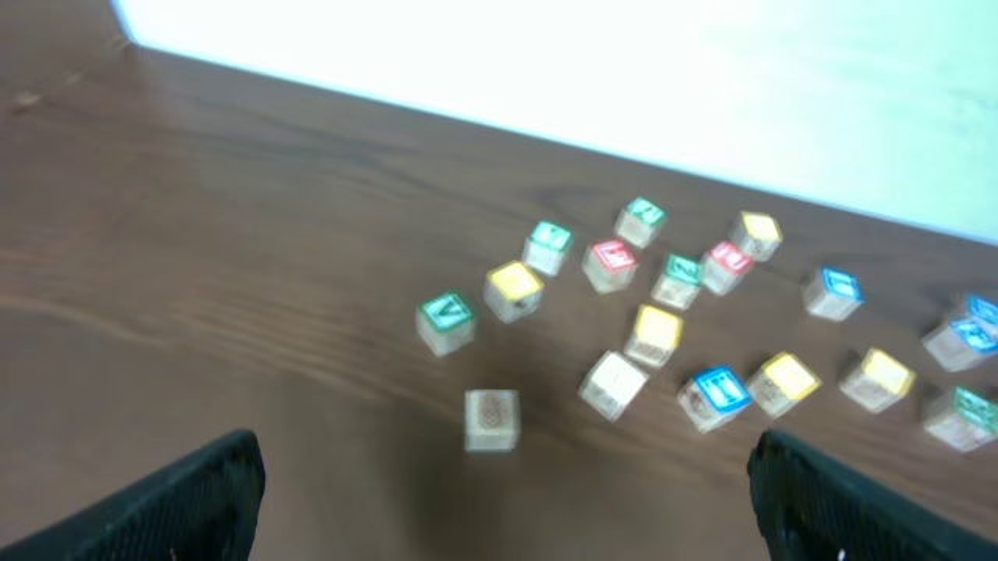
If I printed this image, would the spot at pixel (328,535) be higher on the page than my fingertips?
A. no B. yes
A.
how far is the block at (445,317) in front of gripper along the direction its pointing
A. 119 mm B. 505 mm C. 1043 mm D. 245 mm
D.
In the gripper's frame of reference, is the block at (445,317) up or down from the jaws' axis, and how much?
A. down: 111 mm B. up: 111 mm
A.
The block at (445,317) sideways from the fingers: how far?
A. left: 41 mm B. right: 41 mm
A.
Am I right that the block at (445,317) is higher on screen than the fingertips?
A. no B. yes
B.
